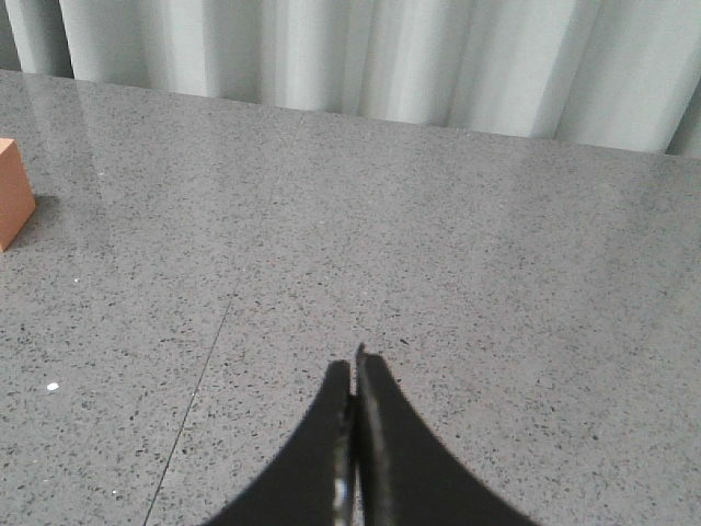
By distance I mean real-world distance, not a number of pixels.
Operator: Please determine how far apart the spot at pixel x=558, y=48 and the spot at pixel x=513, y=201 are.
Robot: 198 mm
Operator: Work out how far the spot at pixel x=98, y=54 is from the camera's viewpoint.
Robot: 635 mm
Operator: Quick one: the spot at pixel x=469, y=334 or the spot at pixel x=558, y=48, which is farther out from the camera?
Robot: the spot at pixel x=558, y=48
Operator: Camera distance of the spot at pixel x=363, y=448?
Robot: 92 mm
Operator: What distance is the spot at pixel x=433, y=300 from the camera at?
Robot: 400 mm
Operator: How much is the distance from the spot at pixel x=363, y=448 to the spot at pixel x=433, y=300?
Robot: 314 mm
Operator: Could you check if the spot at pixel x=288, y=46 is closer to the camera than 490 mm? Yes or no?
Robot: no
